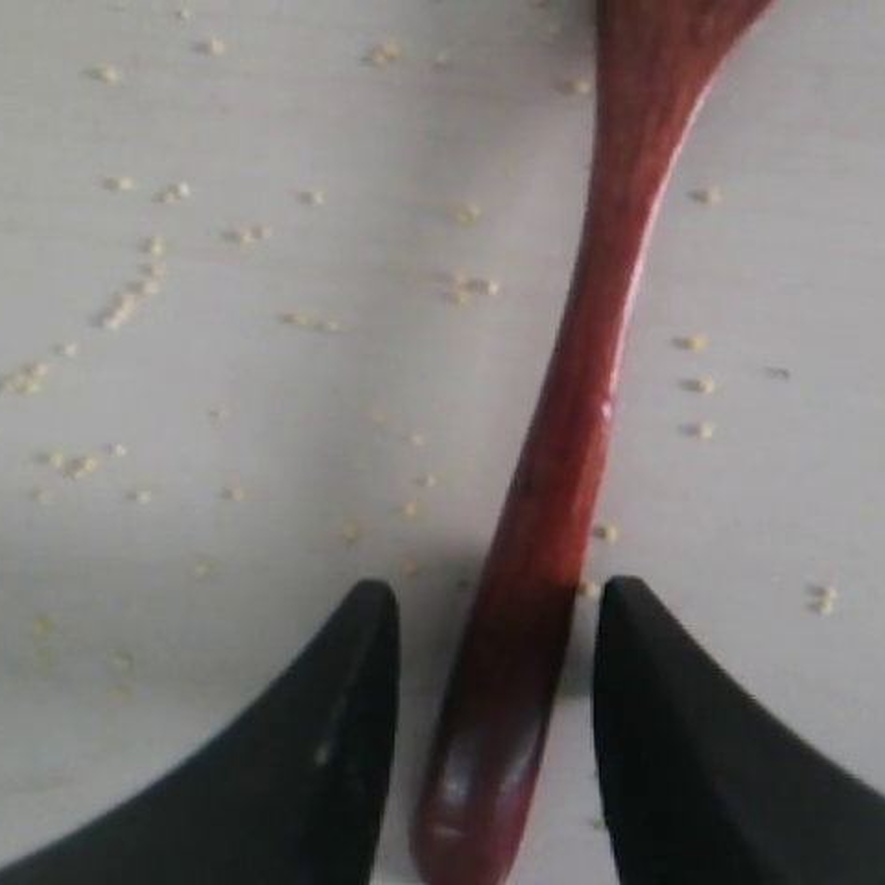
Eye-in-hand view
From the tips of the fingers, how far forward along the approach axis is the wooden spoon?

1.7 cm.

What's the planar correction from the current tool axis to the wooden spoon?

Right: 2.0 cm; up: 7.3 cm.

